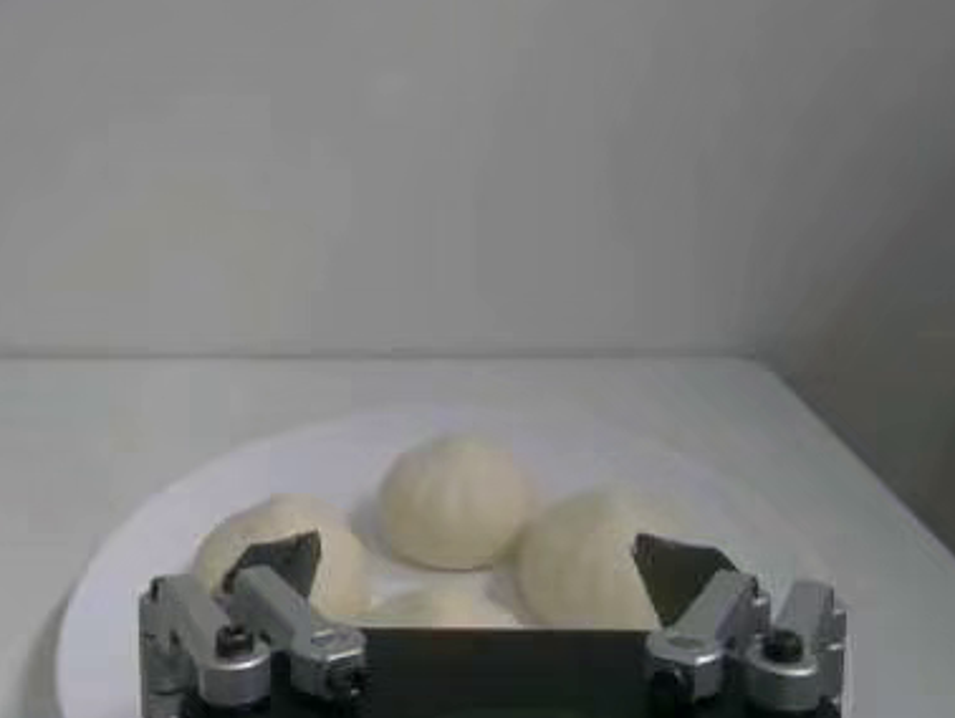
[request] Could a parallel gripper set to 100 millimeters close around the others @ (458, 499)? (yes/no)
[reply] yes
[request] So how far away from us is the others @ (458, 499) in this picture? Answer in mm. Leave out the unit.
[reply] 374
